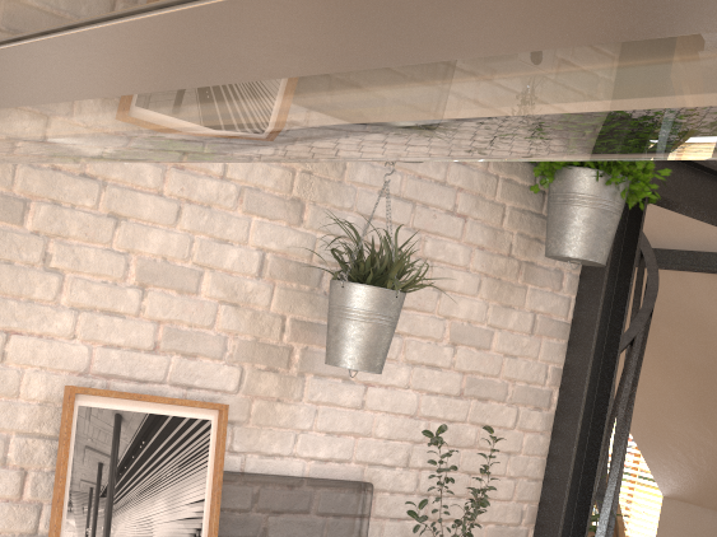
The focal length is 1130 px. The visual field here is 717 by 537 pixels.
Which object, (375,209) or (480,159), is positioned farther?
(375,209)

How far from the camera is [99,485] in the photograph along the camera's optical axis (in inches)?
95.4

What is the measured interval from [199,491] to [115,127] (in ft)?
7.21

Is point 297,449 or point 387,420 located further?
point 387,420

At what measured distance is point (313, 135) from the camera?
0.41 meters

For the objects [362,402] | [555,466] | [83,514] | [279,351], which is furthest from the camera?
[555,466]

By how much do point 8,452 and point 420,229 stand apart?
1.10m

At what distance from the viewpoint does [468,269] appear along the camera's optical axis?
125 inches

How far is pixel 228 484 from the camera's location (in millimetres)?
2705

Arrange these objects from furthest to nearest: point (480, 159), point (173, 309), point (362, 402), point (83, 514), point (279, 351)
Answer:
point (362, 402) → point (279, 351) → point (173, 309) → point (83, 514) → point (480, 159)

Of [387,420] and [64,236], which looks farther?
[387,420]

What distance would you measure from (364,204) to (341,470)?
2.29ft

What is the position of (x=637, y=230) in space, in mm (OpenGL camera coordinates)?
(857, 115, -3506)

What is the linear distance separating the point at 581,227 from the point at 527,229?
239 millimetres

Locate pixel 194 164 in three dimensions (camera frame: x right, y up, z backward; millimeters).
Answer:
(-379, 239, -2597)

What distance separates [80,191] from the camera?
2.42 meters

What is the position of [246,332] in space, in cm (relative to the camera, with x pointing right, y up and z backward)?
(-27, -16, -272)

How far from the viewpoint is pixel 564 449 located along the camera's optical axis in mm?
3407

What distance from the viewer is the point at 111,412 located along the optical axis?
2460 mm

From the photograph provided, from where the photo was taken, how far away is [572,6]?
21 centimetres

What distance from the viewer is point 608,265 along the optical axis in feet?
11.2

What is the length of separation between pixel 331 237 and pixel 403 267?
0.27 m

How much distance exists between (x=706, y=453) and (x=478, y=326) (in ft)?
12.8
